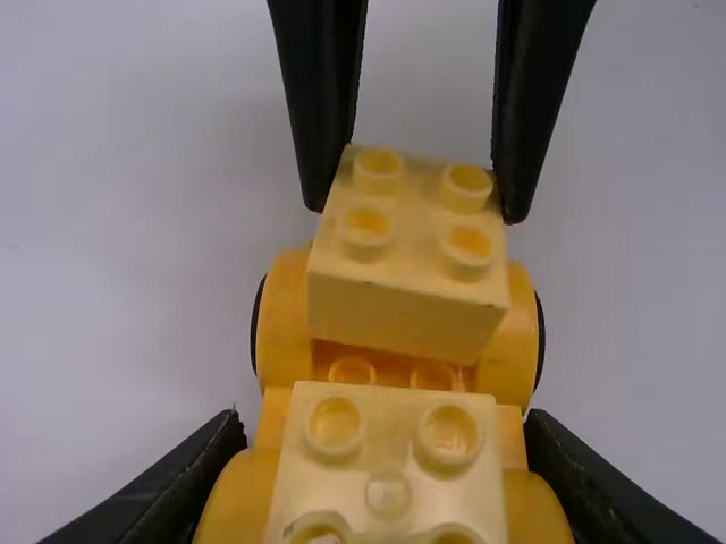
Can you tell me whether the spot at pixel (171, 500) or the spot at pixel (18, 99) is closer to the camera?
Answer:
spot at pixel (171, 500)
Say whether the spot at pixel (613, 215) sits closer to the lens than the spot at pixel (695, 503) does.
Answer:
No
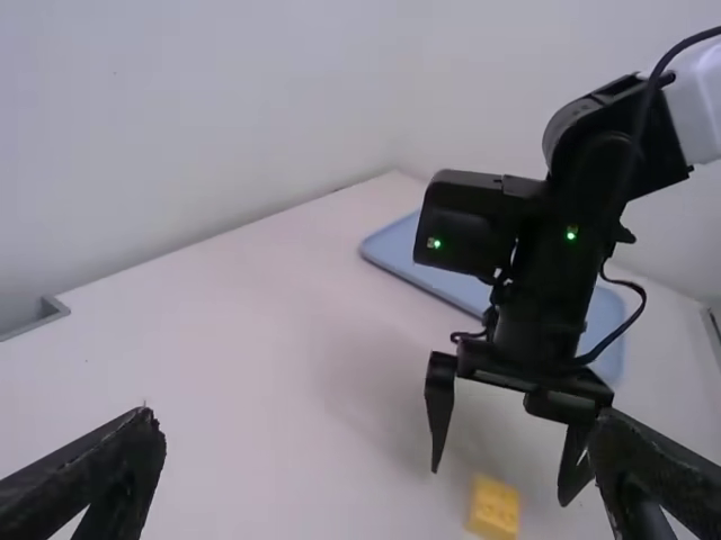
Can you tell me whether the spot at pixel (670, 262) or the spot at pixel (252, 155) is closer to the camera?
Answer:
spot at pixel (252, 155)
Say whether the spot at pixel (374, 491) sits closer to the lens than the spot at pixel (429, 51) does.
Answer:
Yes
